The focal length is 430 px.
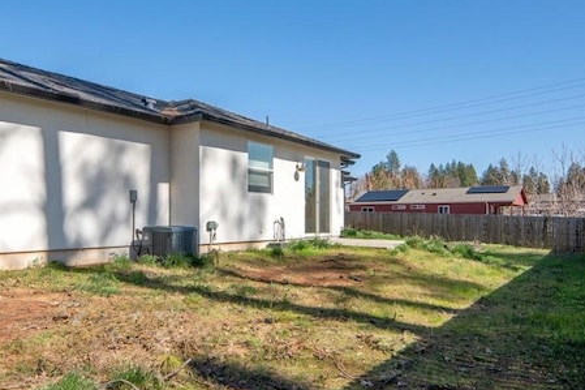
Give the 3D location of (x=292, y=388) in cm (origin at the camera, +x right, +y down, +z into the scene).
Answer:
(-1, 149, 326)

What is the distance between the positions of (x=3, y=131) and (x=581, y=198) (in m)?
35.8

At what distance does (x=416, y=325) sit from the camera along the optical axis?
5.21 metres

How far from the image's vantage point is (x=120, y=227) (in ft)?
27.5

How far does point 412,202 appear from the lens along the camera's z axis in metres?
38.5

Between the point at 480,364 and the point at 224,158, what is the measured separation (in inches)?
282

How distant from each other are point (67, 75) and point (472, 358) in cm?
1073

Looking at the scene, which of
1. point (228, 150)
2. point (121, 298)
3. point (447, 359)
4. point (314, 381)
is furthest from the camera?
point (228, 150)

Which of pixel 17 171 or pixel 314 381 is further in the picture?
pixel 17 171

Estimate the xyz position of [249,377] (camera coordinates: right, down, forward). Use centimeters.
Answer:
(-35, 147, 340)

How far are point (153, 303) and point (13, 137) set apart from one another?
156 inches

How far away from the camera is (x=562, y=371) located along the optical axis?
3.79 meters

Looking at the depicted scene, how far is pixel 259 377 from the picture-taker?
3413 millimetres

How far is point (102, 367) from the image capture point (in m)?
3.33

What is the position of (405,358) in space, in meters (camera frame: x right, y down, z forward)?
(1.06, 1.54, 4.06)

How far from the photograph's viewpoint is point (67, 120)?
25.2 feet

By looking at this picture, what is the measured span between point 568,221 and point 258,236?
15014mm

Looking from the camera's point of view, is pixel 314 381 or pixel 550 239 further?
pixel 550 239

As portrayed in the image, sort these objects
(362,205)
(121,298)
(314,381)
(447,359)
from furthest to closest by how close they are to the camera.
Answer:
(362,205)
(121,298)
(447,359)
(314,381)

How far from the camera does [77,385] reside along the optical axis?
9.41 feet

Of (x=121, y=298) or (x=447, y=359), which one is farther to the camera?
(x=121, y=298)

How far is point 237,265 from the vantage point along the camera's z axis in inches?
332

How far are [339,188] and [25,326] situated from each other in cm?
1121
